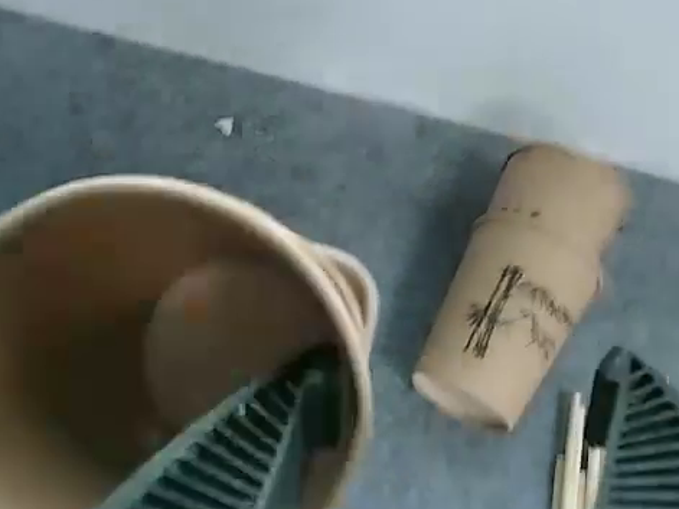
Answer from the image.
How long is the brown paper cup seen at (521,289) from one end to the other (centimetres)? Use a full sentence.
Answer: At its longest, the brown paper cup seen at (521,289) measures roughly 10.1 cm.
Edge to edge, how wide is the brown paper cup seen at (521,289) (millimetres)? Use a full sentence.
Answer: Edge to edge, the brown paper cup seen at (521,289) spans 58 mm.
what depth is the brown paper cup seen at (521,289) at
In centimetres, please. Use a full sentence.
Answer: From the viewpoint of this photo, the brown paper cup seen at (521,289) is 30.7 cm away.
